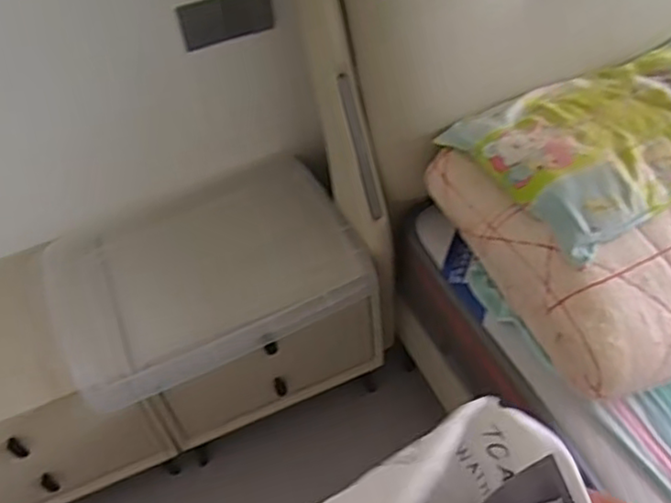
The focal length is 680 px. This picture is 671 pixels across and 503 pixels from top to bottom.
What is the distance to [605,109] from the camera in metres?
1.07

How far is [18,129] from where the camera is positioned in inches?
67.46

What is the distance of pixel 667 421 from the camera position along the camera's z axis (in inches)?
39.79

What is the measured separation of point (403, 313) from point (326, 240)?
0.26m

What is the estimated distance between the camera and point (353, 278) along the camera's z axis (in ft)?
4.05

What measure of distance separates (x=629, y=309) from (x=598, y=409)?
19.5 cm

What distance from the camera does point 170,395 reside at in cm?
132.0

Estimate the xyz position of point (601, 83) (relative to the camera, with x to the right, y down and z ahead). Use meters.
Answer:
(0.442, -0.277, 1.130)

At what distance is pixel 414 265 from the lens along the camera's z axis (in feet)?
4.20

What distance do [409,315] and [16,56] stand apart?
1.12m

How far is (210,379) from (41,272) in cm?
37.6

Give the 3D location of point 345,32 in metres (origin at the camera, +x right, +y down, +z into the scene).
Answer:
(0.015, -0.345, 1.076)

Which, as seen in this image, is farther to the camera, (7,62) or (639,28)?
(7,62)

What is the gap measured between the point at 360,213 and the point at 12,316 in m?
0.66

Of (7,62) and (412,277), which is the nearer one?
(412,277)

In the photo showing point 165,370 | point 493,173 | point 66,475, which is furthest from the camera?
point 66,475

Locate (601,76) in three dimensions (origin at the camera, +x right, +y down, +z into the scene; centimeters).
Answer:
(45.5, -29.8, 116.3)

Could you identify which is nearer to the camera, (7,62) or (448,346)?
(448,346)

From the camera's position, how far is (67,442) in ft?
4.16

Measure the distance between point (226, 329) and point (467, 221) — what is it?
461 mm

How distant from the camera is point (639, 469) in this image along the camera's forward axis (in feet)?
3.17

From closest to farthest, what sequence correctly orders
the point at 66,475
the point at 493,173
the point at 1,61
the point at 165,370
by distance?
the point at 493,173, the point at 165,370, the point at 66,475, the point at 1,61

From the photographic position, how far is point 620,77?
1135mm
